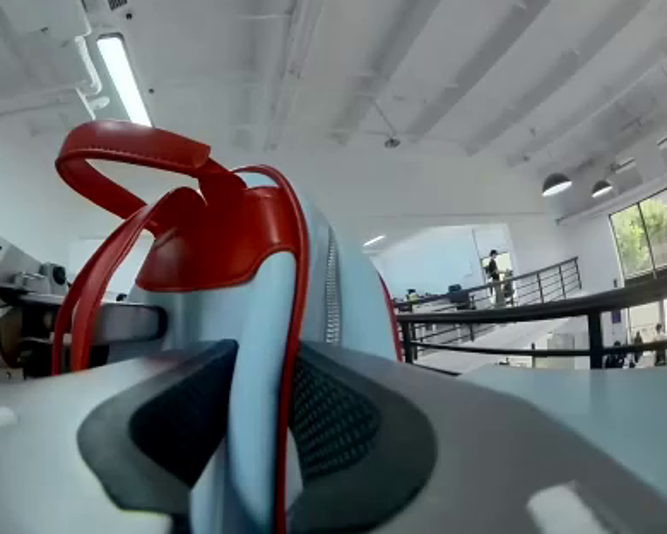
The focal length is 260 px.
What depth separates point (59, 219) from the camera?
7.071ft

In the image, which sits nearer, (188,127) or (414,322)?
(414,322)

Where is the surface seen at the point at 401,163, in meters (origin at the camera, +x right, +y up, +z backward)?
(1.311, 1.846, -4.615)

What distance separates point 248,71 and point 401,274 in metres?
7.32

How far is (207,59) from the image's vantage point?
1814mm

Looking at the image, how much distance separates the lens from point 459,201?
505.0 centimetres

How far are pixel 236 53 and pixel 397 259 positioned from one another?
294.11 inches

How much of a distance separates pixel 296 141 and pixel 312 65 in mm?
1444

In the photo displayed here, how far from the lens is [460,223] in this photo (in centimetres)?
520.4

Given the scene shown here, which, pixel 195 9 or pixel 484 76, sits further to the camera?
pixel 484 76

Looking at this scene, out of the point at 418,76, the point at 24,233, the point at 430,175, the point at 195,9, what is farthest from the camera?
the point at 430,175

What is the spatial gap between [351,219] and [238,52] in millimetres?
2845

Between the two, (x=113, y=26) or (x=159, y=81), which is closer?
(x=113, y=26)

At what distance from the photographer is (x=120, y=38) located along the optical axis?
0.87 m

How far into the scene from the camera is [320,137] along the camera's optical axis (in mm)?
3880

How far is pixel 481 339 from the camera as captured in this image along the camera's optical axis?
190.80 inches

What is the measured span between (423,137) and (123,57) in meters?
4.51

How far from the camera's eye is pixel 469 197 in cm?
517.5

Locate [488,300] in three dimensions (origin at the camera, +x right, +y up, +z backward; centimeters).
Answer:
(407.0, -96.5, -681.0)

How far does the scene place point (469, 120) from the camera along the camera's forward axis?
421.0cm

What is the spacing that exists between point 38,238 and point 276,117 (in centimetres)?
349.2

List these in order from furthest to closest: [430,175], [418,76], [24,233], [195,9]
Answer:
[430,175]
[418,76]
[24,233]
[195,9]

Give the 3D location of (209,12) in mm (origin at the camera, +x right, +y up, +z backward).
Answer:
(-930, 2156, -1358)
